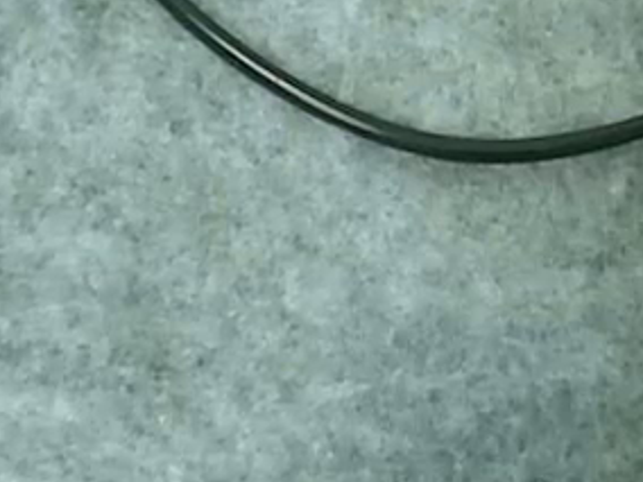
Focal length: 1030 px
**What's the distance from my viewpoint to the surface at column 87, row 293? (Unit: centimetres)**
15.1 cm.

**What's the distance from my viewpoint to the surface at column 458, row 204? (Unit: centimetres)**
14.8 cm.

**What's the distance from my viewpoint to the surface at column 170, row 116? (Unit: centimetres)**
15.2 cm.

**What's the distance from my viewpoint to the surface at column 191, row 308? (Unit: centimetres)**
15.0 cm.

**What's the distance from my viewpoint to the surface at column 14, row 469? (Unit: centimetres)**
15.3 cm.

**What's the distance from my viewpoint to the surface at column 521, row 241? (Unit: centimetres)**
14.7 cm.

